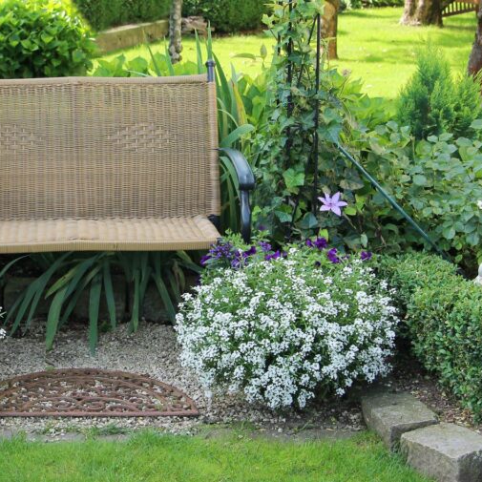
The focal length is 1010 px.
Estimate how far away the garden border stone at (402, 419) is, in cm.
338.5
